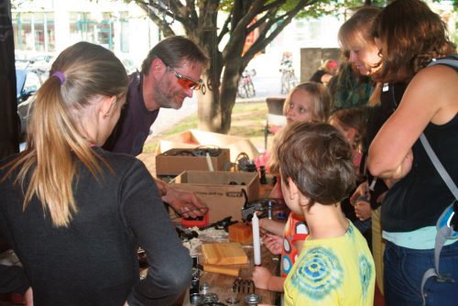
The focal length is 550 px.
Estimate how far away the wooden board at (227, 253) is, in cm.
246.7
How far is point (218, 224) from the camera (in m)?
2.992
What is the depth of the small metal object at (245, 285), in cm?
220.1
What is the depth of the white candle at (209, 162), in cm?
396.3
